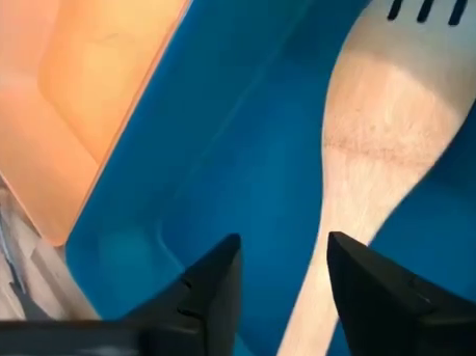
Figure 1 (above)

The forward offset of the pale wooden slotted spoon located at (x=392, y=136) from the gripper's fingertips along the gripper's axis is 34 mm.
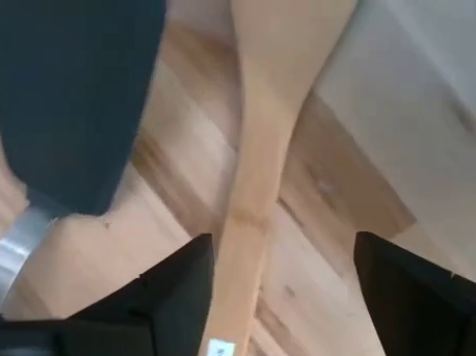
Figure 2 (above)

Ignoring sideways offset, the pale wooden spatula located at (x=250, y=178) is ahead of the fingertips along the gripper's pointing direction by 50 mm.
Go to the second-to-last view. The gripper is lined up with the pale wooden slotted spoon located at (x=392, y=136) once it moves 42 mm right and 28 mm up.
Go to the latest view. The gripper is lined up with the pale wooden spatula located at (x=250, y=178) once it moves 14 mm left and 5 mm up.
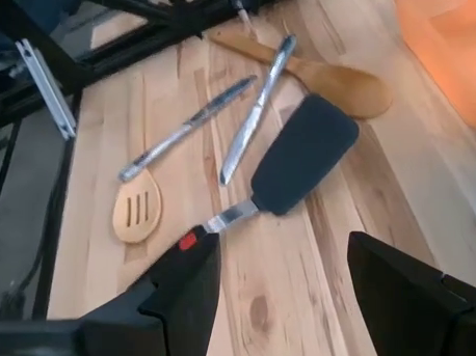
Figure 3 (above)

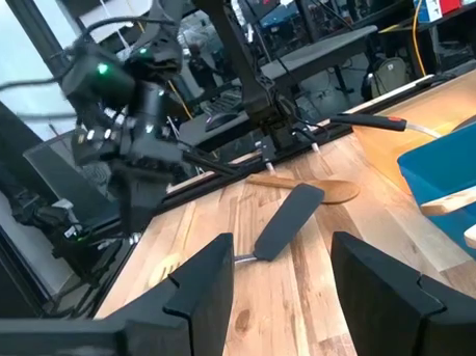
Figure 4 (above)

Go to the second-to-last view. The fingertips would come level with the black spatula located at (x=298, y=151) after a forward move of 225 mm.
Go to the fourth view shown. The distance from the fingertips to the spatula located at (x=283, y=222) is 358 mm.
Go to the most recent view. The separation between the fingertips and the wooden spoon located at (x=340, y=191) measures 431 mm.
